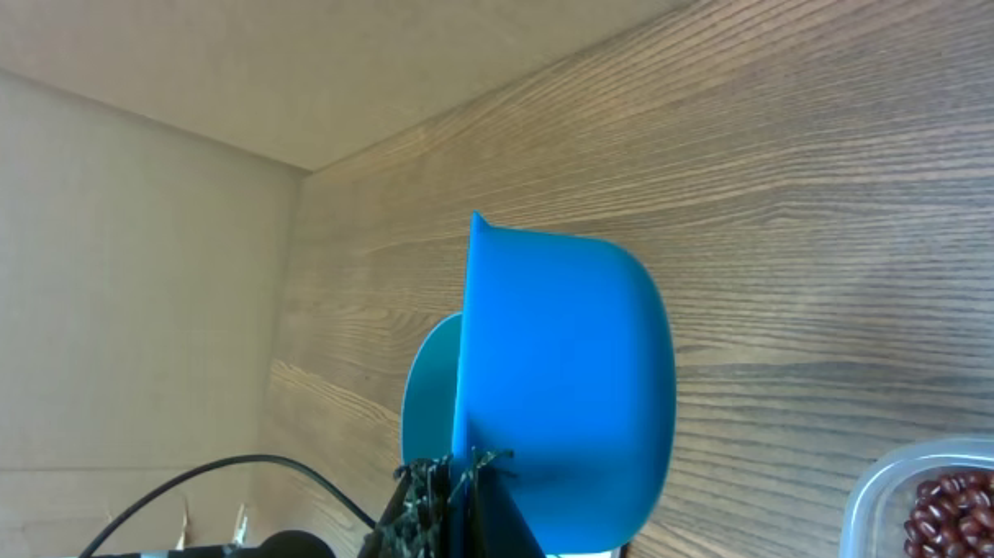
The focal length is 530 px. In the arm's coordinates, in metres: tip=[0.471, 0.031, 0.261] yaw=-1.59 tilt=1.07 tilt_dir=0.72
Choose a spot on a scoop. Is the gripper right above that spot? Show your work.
Scoop: pixel (577, 385)
Spot straight below the gripper: (894, 463)
Offset right in the image ~ 0.014 m (as if seen from straight overhead; perspective puts the point's pixel left of the landing spot)
Offset up in the image ~ 0.018 m
Image right, in the arm's axes = (cos(yaw), sin(yaw)) = (cos(-1.59), sin(-1.59)) = (-0.019, -1.000)
Image up, in the arm's axes = (-sin(yaw), cos(yaw)) = (1.000, -0.019)
Move = offset right * image right + offset up * image up = 0.014 * (-0.019, -1.000) + 0.018 * (1.000, -0.019) = (0.018, -0.014) m
Target = tip + move = (0.471, 0.031) + (0.018, -0.014) = (0.489, 0.017) m
Distance to move = sqrt(0.018**2 + (-0.014)**2) = 0.023 m
Lined up (within 0.02 m)? 0.023 >= 0.02, so no
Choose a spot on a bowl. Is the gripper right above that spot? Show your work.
Bowl: pixel (429, 390)
Spot straight below the gripper: (894, 463)
Offset right in the image ~ -0.287 m
Offset up in the image ~ 0.050 m
Image right, in the arm's axes = (cos(yaw), sin(yaw)) = (cos(-1.59), sin(-1.59)) = (-0.019, -1.000)
Image up, in the arm's axes = (-sin(yaw), cos(yaw)) = (1.000, -0.019)
Move = offset right * image right + offset up * image up = -0.287 * (-0.019, -1.000) + 0.050 * (1.000, -0.019) = (0.055, 0.286) m
Target = tip + move = (0.471, 0.031) + (0.055, 0.286) = (0.526, 0.317) m
Distance to move = sqrt(0.055**2 + 0.286**2) = 0.291 m
Lined up (within 0.02 m)? 0.291 >= 0.02, so no
